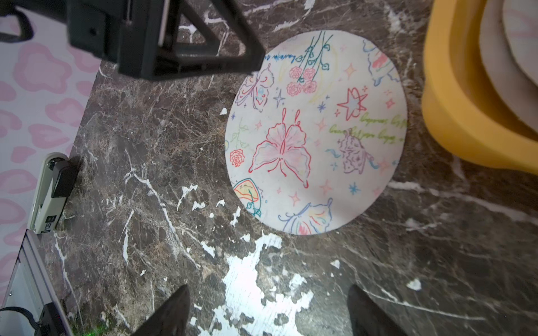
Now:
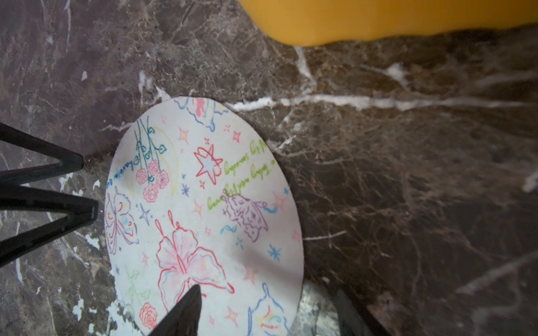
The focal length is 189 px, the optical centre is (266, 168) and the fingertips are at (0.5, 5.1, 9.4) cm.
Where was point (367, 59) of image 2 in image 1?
[528, 181]
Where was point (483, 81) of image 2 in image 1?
out of view
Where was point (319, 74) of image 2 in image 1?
[473, 180]
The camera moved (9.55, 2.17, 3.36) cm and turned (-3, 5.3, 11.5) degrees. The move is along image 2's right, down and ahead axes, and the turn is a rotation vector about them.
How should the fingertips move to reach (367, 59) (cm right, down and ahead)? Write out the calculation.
In image 1: (528, 181)
Lens distortion: small
Corrected for the turn = (528, 181) rotated by (3, -5.3, -11.5) degrees = (480, 125)
Shift in x = 480 - 367 = 113 px
Pixels from centre = 480 - 266 = 214 px
Depth = (focal length * move right - pixels from centre * move ahead) / shift = (189 * 9.55 - 214 * 3.36) / 113 = (1804.95 - 719.04) / 113 = 1085.91 / 113 = 9.6 cm
Right of the camera ≈ 5.1 cm
Down from the camera ≈ -5.2 cm
Offset = (right, down, depth) - fingertips = (5.1, -5.2, 9.6) - (0.5, 5.1, 9.4) = (4.6, -10.3, 0.2) cm
Between the fingers? no
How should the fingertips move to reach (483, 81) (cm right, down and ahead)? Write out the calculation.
In image 1: out of view, so can't triangulate
Depth ≈ 7.9 cm
Right of the camera ≈ 9.1 cm
Down from the camera ≈ -3.4 cm
Offset = (right, down, depth) - fingertips = (9.1, -3.4, 7.9) - (0.5, 5.1, 9.4) = (8.6, -8.5, -1.5) cm
Between the fingers? no
